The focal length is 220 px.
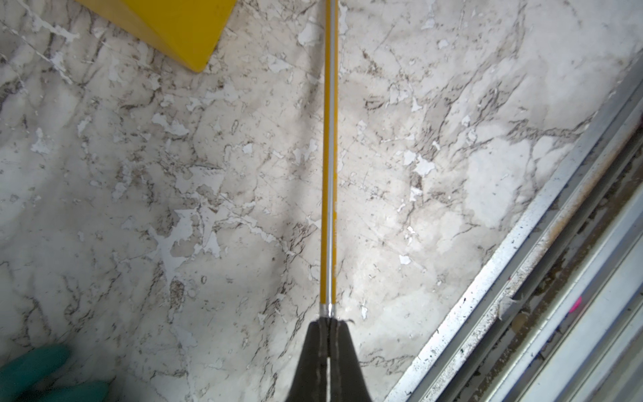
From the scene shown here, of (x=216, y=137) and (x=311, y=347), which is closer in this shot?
(x=311, y=347)

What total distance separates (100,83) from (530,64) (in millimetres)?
275

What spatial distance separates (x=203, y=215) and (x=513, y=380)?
0.758ft

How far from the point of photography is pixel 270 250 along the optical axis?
5.83 inches

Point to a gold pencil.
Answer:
(330, 156)

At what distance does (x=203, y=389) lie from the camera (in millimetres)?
151

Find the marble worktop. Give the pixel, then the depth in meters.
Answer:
(174, 208), 0.145 meters

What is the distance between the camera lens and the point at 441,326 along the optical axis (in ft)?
0.541

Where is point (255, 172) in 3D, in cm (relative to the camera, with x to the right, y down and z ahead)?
(-4.5, -1.9, 14.5)

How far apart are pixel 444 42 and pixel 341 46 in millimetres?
66

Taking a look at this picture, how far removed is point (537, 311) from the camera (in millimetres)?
158

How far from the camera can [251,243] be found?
0.148 m

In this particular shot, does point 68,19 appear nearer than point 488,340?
Yes

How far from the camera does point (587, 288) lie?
6.08 inches

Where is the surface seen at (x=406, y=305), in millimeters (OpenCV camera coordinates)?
(56, 63, 153)

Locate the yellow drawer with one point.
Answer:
[174, 27]

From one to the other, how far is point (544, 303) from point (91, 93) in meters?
0.326

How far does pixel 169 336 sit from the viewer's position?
0.149m

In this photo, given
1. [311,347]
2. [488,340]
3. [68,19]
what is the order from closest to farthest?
[311,347] < [68,19] < [488,340]

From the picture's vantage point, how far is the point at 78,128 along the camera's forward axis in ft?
0.461
